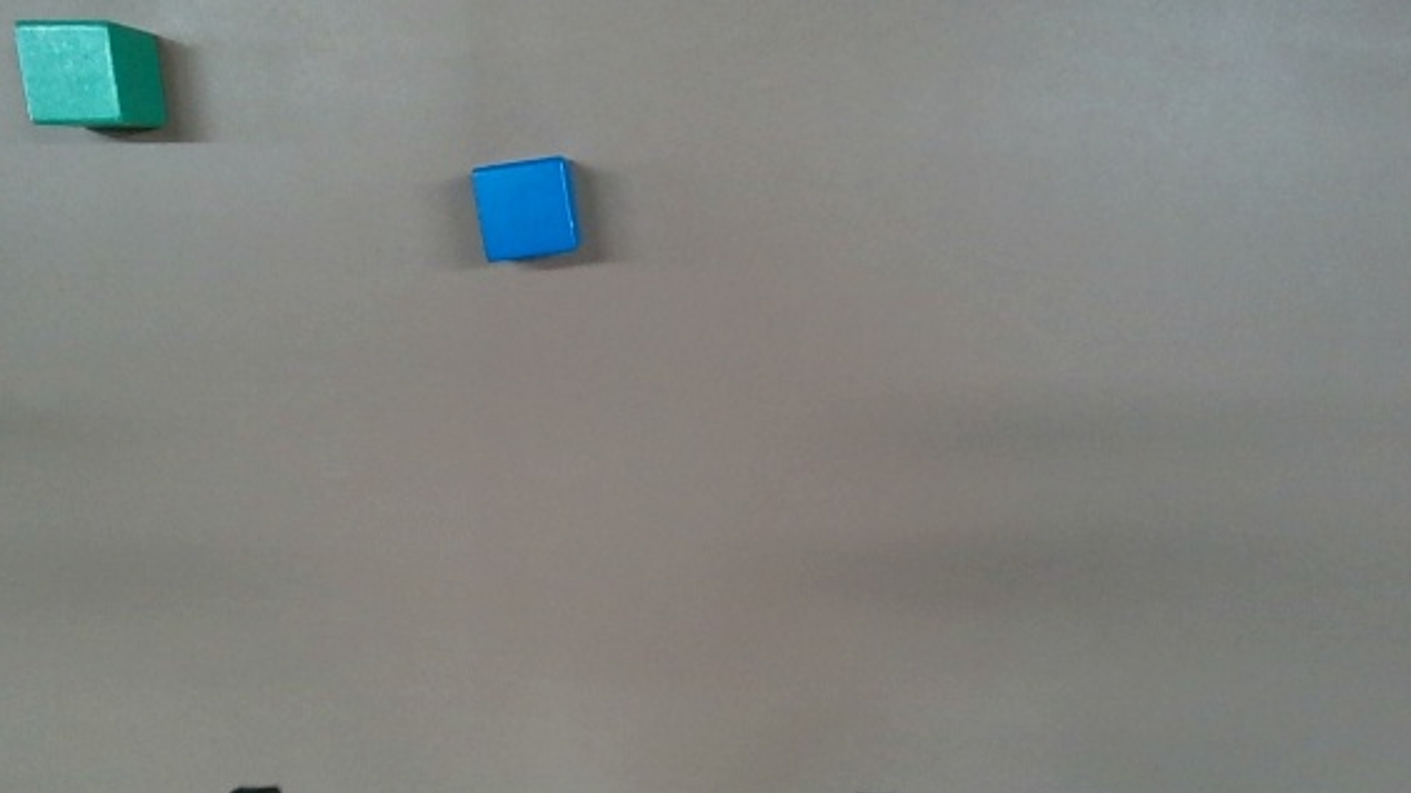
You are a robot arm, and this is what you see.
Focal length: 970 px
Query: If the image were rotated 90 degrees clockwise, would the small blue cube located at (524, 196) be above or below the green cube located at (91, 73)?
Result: Below.
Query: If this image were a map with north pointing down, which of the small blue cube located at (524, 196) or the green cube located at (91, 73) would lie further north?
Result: The small blue cube.
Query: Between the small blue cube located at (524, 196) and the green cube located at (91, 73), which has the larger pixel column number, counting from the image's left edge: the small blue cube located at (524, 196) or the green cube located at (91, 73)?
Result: The small blue cube.
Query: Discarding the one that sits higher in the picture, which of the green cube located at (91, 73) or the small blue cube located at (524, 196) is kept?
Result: The small blue cube.
